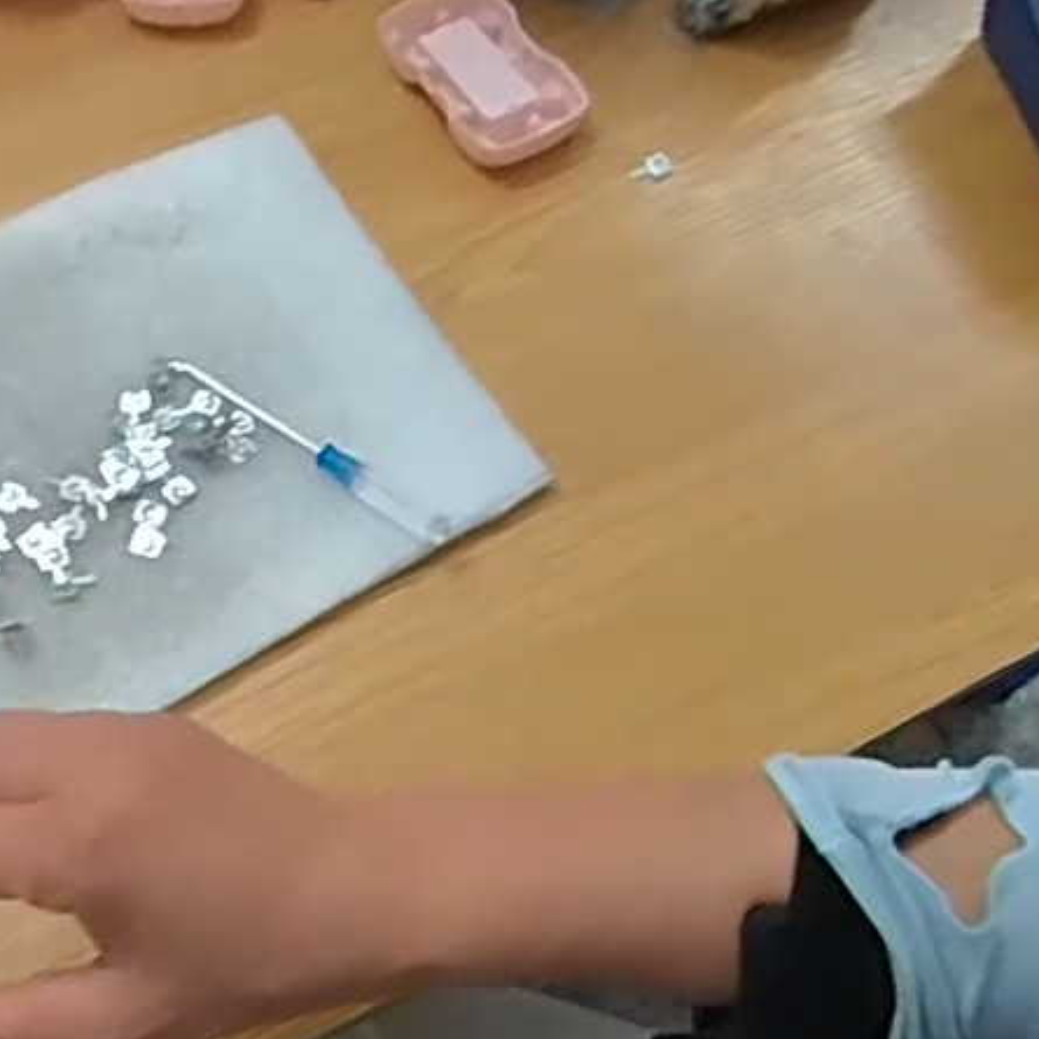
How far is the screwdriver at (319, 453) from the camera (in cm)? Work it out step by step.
Opposite edges: (188, 361), (448, 541)
Real size across the view ~ 11.1 cm
Apparent size = sqrt((448 - 188)**2 + (541 - 361)**2) = 316 px
Focal length ~ 1360 px
Depth = focal length * real size / apparent size = 1360 * 11.1 / 316 = 47.8 cm
